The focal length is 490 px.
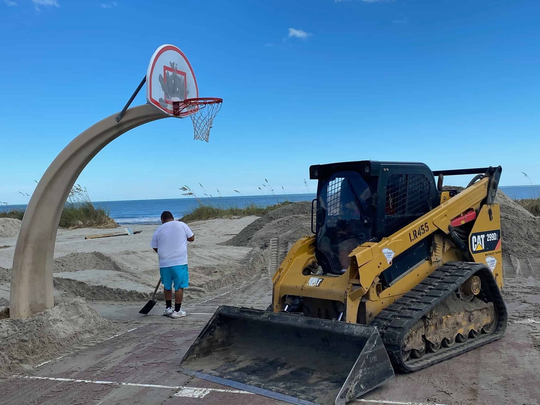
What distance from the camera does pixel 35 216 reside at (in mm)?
6023

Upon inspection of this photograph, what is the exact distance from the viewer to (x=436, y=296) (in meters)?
4.95

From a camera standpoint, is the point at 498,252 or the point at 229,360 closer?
the point at 229,360

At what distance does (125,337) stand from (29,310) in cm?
122

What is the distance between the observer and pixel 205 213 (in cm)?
2366

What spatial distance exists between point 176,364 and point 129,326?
197cm

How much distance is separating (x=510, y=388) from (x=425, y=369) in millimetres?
768

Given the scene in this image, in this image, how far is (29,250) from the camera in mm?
6027

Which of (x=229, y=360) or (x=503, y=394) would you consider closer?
(x=503, y=394)

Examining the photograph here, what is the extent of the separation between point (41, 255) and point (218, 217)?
16.7 meters

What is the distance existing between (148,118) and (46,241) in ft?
6.62

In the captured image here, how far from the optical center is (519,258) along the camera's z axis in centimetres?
1152

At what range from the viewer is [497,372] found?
4.54 metres

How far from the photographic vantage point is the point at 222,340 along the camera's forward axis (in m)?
5.13

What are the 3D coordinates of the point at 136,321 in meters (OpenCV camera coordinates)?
(-1.96, 1.74, 7.12)

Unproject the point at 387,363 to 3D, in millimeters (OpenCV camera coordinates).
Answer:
(1010, 1380, 4156)

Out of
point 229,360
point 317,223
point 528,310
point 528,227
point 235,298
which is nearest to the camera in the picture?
point 229,360

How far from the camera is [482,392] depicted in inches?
161

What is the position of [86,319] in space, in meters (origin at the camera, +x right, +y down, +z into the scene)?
(-2.40, 1.54, 6.37)

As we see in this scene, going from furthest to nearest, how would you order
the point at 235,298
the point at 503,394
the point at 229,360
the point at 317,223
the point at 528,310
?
1. the point at 235,298
2. the point at 528,310
3. the point at 317,223
4. the point at 229,360
5. the point at 503,394

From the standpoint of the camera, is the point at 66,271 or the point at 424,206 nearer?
the point at 424,206

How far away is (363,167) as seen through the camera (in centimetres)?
514

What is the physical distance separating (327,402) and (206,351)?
1621 millimetres
